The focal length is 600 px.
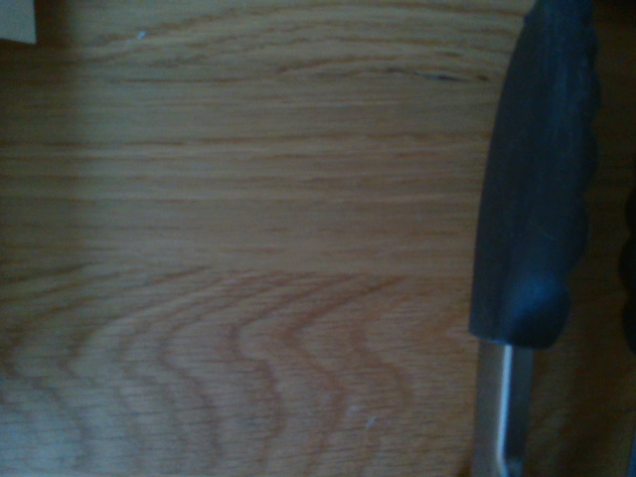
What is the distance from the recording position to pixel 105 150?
0.143 meters

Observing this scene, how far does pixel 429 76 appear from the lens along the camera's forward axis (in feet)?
0.472

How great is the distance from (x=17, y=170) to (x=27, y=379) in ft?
0.161

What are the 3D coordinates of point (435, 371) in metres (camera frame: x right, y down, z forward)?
(0.028, 0.033, 0.143)

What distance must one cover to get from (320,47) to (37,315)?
0.092m

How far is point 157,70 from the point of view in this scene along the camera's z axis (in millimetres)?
143

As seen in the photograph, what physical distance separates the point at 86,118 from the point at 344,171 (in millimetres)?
62

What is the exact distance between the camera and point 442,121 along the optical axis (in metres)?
0.144

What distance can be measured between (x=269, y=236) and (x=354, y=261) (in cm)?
2.1

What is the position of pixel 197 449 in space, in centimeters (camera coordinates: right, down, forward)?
(-2.8, 5.1, 14.2)

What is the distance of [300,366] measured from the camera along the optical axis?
0.142 meters

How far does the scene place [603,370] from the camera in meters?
0.143

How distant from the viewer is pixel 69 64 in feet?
0.470

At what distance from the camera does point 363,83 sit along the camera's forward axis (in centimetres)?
14.4

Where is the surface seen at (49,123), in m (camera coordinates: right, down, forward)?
(-0.064, -0.026, 0.143)

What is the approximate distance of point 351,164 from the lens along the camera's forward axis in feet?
0.470

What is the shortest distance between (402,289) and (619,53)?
75 millimetres

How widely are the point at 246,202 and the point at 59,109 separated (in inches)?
1.93
